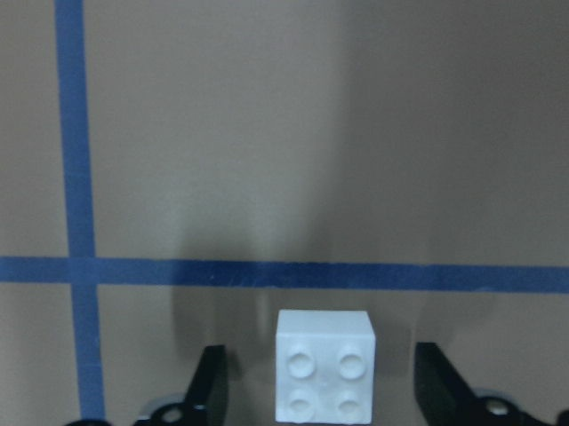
[request] Pixel 516,312 and pixel 306,309: distance, in millimeters? Number only.
[reply] 82
[request] Along the viewing direction, how far away is pixel 9,229, in millimeters? Number only.
[reply] 162
[request] I want to know how far pixel 401,273 is from the camera. [millimeters] Number only.
[reply] 159
[request] the camera and pixel 102,300 less than 90 millimetres apart?
[reply] No
[request] Along the viewing direction, how far away is pixel 516,312, in millimeters? Number only.
[reply] 160
[request] How far away does pixel 306,309 sit from the point where this was shot, in millimeters? Number only.
[reply] 162
